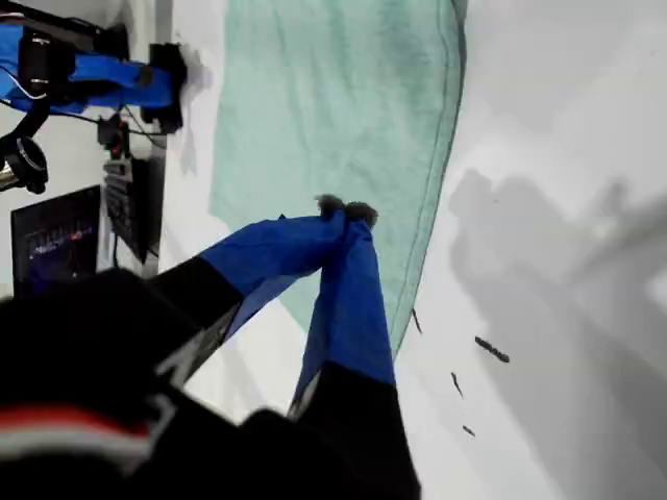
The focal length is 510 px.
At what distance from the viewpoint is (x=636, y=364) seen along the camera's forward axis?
147mm

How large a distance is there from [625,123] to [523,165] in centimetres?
3.5

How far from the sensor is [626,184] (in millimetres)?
148

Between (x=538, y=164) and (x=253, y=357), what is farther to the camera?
(x=253, y=357)

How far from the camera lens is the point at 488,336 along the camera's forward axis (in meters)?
0.191

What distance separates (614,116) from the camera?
5.95 inches

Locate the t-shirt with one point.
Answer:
(334, 116)

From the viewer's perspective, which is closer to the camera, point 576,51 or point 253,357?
point 576,51

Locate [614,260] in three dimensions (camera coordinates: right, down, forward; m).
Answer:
(0.084, 0.003, 0.152)

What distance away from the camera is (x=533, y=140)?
6.87 inches

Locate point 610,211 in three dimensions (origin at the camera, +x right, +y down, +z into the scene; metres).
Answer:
(0.083, -0.011, 0.152)

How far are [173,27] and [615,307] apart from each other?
1.763 ft

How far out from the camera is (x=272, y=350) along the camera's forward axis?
344 millimetres

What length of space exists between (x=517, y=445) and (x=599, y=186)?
0.303 ft

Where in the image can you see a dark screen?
(57, 245)

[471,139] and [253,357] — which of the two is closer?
[471,139]

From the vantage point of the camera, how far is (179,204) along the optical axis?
52.9 centimetres

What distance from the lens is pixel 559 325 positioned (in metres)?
0.167

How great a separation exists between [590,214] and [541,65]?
54mm
